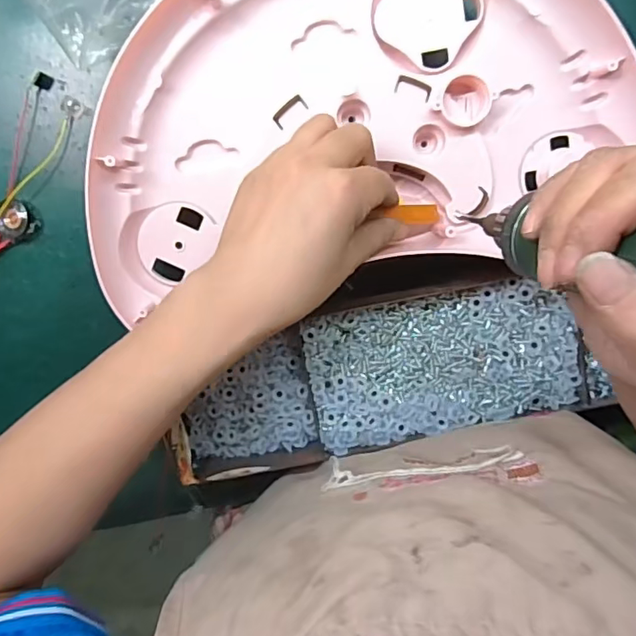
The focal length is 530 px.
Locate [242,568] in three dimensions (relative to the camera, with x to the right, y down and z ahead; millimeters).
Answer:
(-35, 114, 250)

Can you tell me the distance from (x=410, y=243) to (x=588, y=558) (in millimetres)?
207

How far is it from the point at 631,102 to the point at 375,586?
0.300 metres

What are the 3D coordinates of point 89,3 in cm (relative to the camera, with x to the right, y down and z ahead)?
(-13.0, -17.9, 29.0)

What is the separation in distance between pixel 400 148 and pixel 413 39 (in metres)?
0.066

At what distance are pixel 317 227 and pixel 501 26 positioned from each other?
18.6 centimetres

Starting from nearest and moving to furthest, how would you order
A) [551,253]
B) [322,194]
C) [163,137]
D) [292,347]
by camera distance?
[551,253] → [322,194] → [163,137] → [292,347]

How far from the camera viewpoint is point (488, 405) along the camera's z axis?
37.4 centimetres

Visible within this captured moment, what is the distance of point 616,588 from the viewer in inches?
7.86

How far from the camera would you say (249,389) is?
36.5 cm

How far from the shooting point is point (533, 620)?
19.3 cm

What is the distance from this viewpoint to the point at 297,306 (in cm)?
27.6

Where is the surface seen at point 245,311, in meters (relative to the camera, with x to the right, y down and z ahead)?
(-0.037, -0.004, 0.267)

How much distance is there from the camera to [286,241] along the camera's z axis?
0.260 meters

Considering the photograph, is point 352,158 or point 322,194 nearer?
point 322,194

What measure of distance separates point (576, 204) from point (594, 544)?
0.131 meters

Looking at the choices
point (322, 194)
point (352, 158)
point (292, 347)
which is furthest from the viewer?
point (292, 347)

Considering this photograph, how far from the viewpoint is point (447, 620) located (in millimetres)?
198

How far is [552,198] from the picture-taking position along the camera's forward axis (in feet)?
0.679

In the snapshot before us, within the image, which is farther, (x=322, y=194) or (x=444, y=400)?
(x=444, y=400)

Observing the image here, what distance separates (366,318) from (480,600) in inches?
7.40

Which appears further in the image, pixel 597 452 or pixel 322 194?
pixel 597 452

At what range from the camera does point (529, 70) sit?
32.8cm
